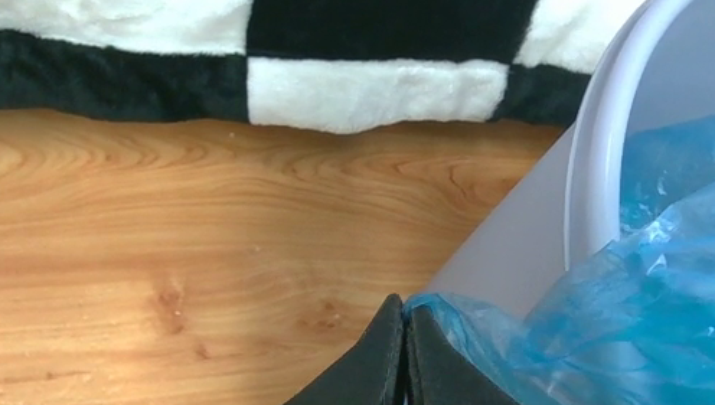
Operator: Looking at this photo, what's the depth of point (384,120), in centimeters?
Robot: 35 cm
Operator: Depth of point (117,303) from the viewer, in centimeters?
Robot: 36 cm
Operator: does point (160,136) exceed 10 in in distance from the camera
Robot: Yes
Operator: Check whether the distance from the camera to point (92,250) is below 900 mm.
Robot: Yes
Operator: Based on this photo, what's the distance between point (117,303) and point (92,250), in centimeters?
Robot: 3 cm
